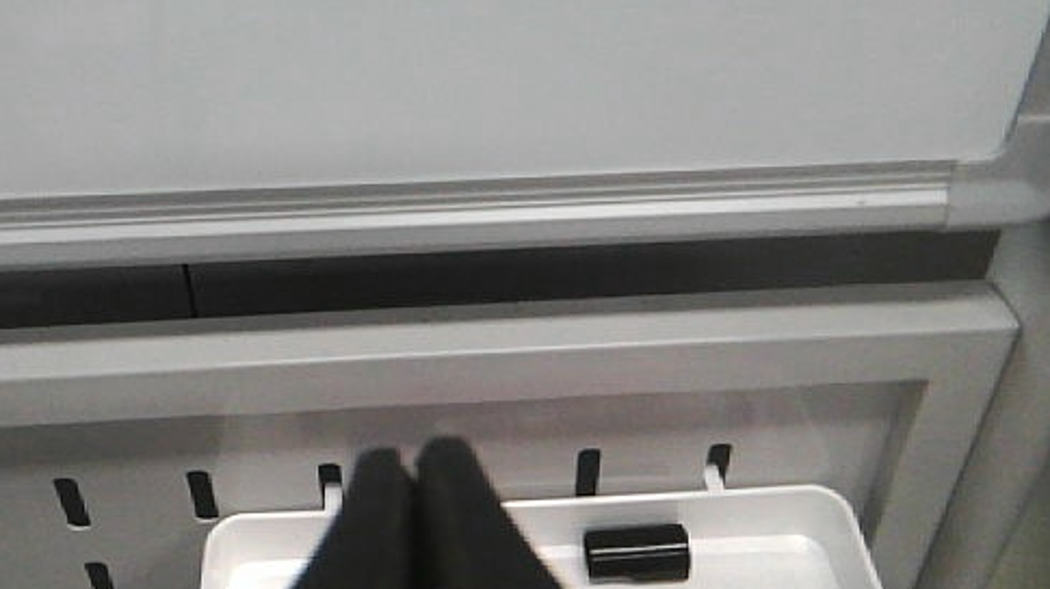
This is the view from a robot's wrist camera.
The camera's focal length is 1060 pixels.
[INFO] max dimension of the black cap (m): 0.03
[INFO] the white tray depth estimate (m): 0.33
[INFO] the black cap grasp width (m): 0.02
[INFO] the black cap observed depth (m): 0.33
